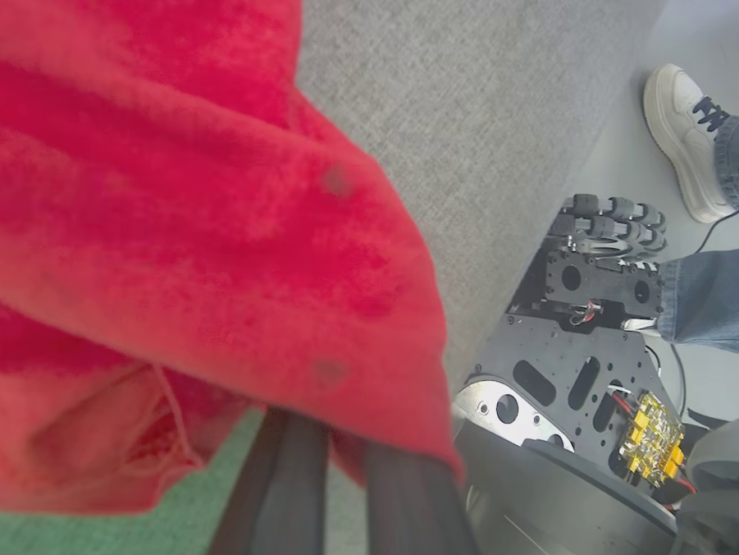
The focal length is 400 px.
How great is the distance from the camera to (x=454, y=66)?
120 mm

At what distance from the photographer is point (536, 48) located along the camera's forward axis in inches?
5.37

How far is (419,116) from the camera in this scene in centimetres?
11.6

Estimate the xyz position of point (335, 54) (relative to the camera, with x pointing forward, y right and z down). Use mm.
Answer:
(102, -9, -58)

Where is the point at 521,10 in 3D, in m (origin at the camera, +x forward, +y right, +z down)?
(0.132, 0.052, -0.091)

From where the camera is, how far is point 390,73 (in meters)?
0.110

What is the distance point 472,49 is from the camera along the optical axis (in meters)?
0.122

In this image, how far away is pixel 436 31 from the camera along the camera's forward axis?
116mm

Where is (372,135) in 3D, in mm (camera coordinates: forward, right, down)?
(110, 1, -40)

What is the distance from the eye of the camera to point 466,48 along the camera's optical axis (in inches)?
4.78

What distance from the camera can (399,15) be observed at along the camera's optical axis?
0.109m

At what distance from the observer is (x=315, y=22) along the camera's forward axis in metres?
0.098
